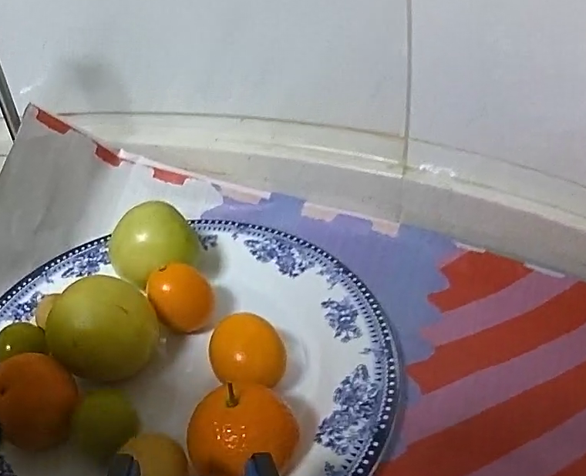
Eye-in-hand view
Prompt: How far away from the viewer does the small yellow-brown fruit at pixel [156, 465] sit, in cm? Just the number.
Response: 14.7

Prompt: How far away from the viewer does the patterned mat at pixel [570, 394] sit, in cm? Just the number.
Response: 19.7

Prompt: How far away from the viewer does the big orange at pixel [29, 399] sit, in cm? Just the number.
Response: 15.6

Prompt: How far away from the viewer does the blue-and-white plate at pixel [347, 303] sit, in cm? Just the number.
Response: 23.2

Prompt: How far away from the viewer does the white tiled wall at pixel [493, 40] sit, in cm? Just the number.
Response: 22.4

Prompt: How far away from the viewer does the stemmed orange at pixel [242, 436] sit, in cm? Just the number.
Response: 14.6

